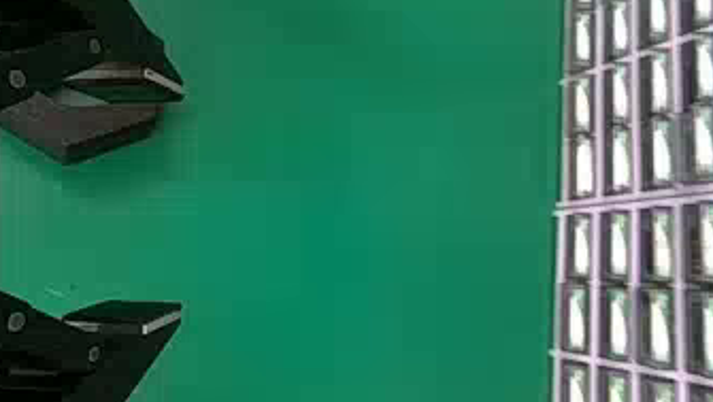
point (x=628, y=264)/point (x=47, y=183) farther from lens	Point (x=628, y=264).
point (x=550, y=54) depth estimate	22.1in.
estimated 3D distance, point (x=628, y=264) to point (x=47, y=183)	19.4in.
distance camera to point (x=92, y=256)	11.6in.
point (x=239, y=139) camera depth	13.8in.
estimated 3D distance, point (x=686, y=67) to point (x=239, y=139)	17.2in.
